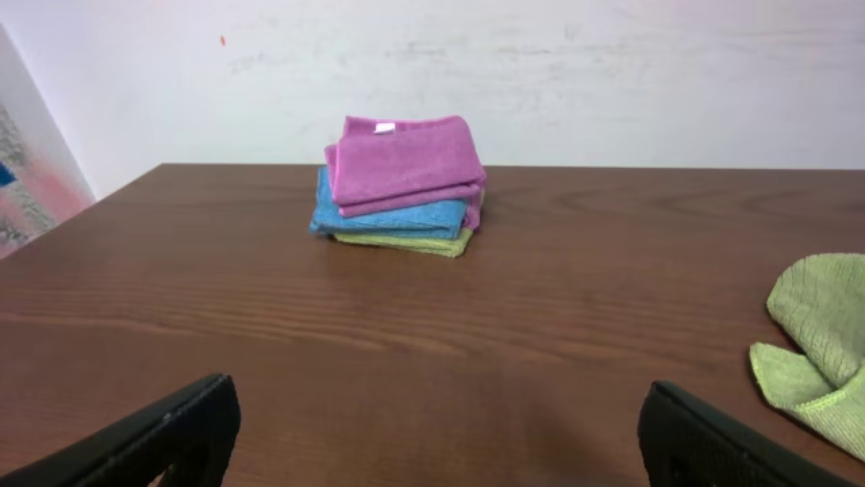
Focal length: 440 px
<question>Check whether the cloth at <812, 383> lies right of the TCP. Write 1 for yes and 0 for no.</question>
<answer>1</answer>
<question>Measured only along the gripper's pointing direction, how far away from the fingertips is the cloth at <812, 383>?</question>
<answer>About 144 mm, forward only.</answer>
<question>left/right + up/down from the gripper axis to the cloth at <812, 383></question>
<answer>It's 246 mm to the right and 133 mm down.</answer>
